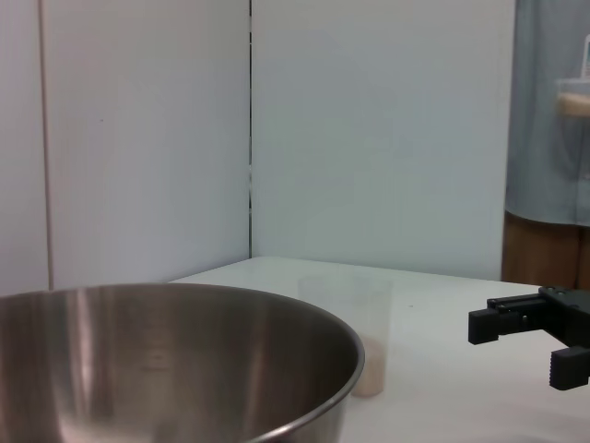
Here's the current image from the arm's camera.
Operator: Depth reading at pixel column 119, row 314, in millimetres? A rough figure will do.
Robot: 317 mm.
Operator: what is distance of pixel column 225, row 180 to the camera
(in millimetres) A rough figure will do.
Robot: 857 mm.
Operator: Verify: pixel column 423, row 34 has smaller depth from the camera than pixel column 274, row 58.
Robot: Yes.
Operator: What's the distance from my viewpoint to pixel column 194, row 69, in millimetres? A rough figure will do.
Robot: 775 mm.
